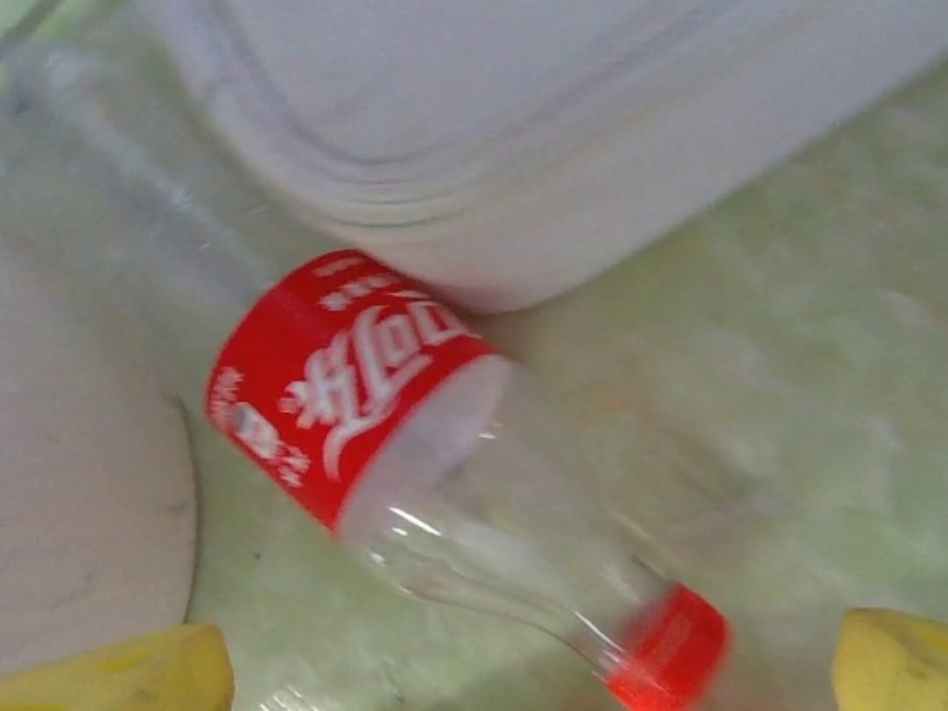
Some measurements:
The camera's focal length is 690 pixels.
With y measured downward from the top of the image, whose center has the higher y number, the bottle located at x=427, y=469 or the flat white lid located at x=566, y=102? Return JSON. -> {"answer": "the bottle"}
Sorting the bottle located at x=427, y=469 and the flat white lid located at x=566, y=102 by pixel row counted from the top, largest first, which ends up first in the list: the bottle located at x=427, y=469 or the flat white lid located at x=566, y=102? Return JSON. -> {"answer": "the bottle"}
